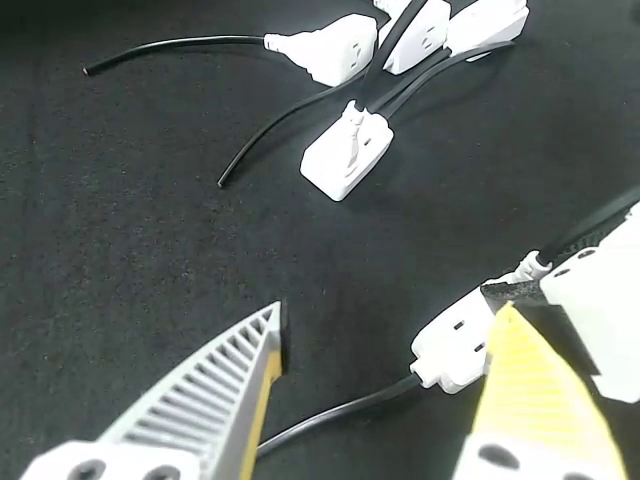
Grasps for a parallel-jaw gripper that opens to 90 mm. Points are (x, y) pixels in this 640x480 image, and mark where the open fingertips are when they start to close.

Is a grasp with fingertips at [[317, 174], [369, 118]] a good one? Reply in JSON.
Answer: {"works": true}

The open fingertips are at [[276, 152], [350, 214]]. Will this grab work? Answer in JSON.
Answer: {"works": false, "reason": "misses"}

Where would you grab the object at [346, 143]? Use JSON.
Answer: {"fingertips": [[320, 121], [373, 174]]}

